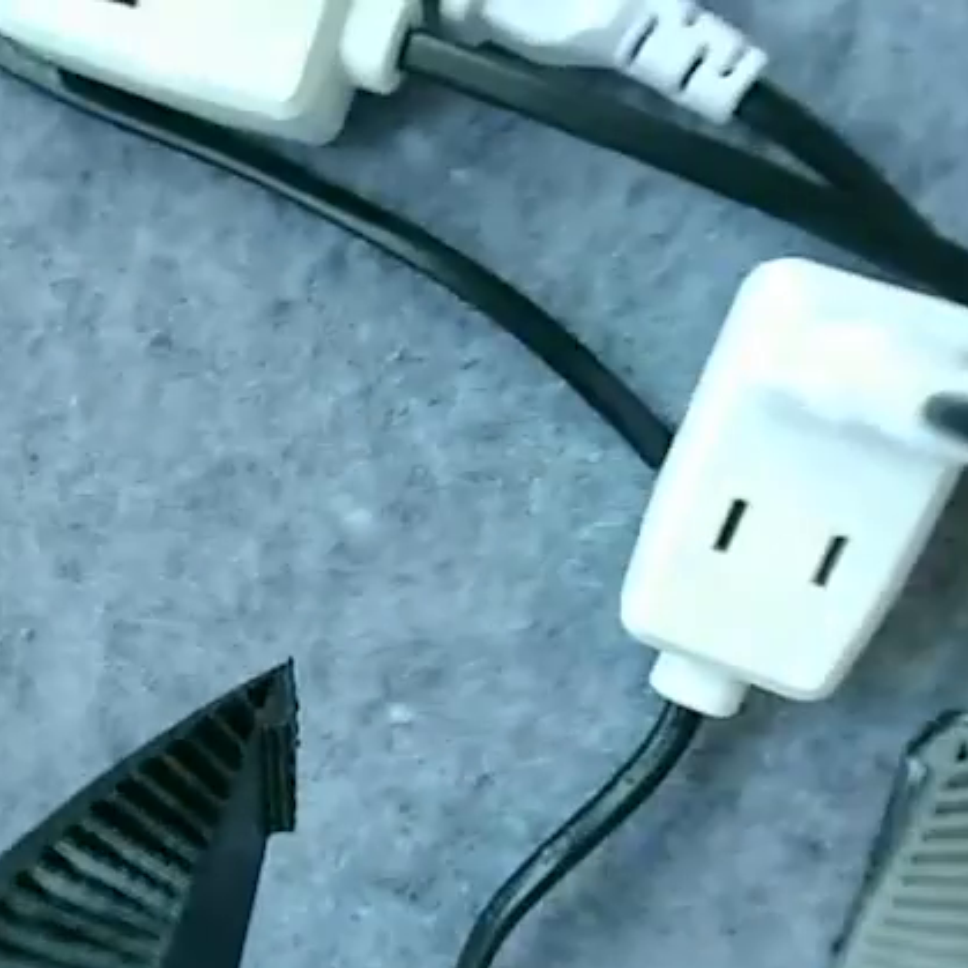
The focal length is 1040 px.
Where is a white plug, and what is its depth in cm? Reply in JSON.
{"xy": [802, 486], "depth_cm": 12.0}
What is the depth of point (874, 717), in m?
0.140
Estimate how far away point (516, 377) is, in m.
0.147
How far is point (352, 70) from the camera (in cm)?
13.3
